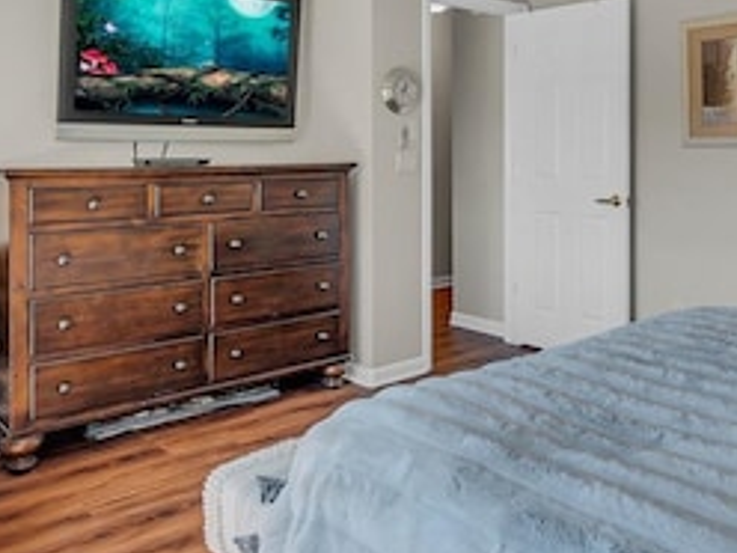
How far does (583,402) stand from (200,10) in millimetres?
2946

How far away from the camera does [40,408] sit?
3154 millimetres

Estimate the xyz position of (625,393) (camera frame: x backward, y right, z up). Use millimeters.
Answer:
(-1693, 545, -235)

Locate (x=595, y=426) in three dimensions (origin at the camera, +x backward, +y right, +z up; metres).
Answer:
(-1.52, 0.43, -0.27)

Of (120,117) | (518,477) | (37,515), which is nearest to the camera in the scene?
(518,477)

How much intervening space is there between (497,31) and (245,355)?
274 cm

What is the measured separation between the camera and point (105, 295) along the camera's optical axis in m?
3.27

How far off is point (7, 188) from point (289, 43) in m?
1.74

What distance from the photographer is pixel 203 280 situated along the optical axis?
3.55m

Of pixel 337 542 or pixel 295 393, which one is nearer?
pixel 337 542

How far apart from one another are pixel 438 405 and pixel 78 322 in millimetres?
2061

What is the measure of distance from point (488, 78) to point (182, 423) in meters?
2.93

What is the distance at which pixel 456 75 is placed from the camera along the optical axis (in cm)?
526

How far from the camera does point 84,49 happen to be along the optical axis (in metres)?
3.48

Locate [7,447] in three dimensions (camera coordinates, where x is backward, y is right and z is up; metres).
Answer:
(-3.11, -1.35, -0.61)

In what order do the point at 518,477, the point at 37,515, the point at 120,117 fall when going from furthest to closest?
the point at 120,117 > the point at 37,515 > the point at 518,477

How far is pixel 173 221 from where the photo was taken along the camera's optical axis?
343 centimetres

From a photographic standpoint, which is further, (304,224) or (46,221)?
(304,224)

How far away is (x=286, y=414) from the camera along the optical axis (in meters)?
3.70

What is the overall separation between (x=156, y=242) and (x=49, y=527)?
117cm

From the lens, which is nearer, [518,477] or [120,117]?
[518,477]

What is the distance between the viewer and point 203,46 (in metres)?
3.82

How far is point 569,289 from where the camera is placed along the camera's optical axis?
4556mm
